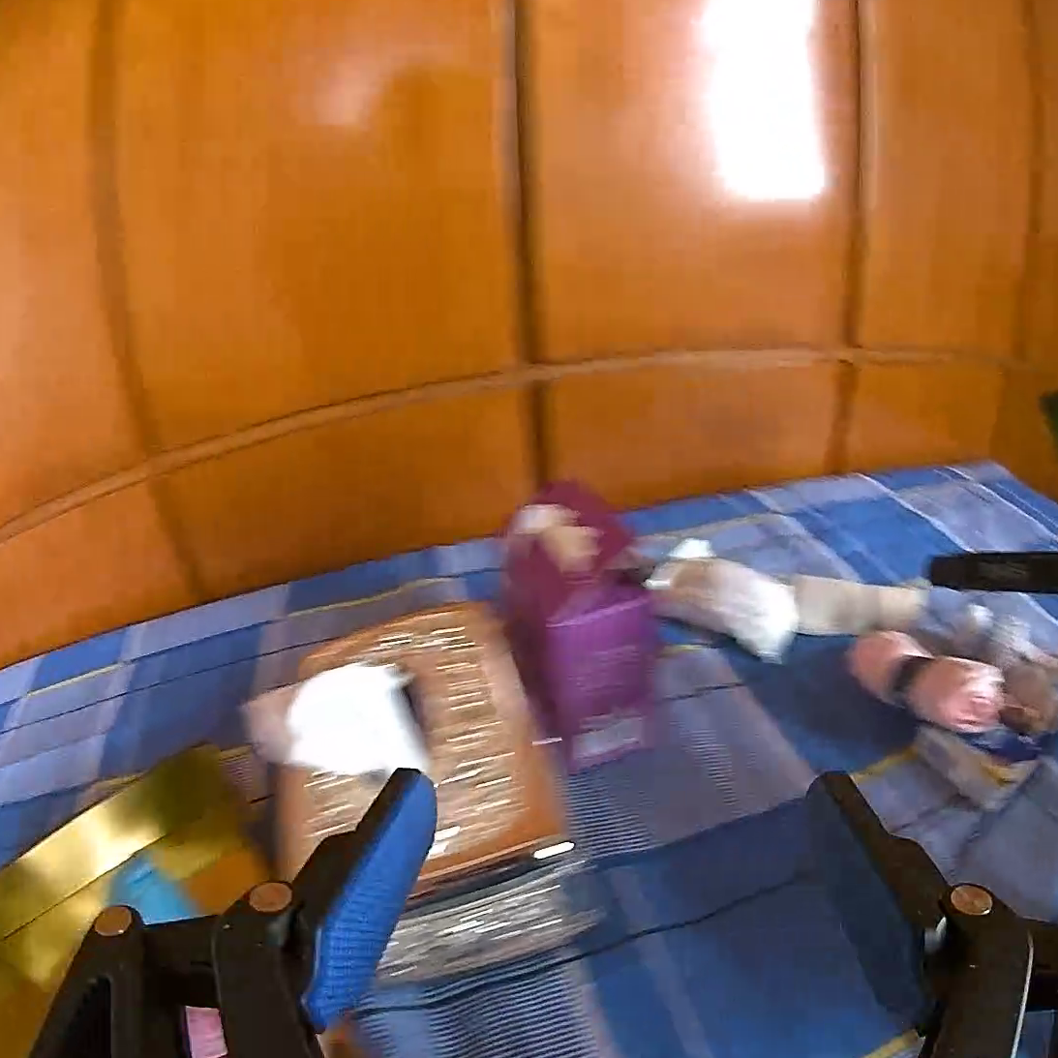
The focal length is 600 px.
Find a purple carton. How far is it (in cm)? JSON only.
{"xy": [577, 622], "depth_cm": 28.6}
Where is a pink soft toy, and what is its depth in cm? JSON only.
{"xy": [949, 692], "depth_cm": 32.1}
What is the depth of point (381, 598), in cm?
50.1
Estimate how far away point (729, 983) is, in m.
0.243
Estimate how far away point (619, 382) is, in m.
0.564
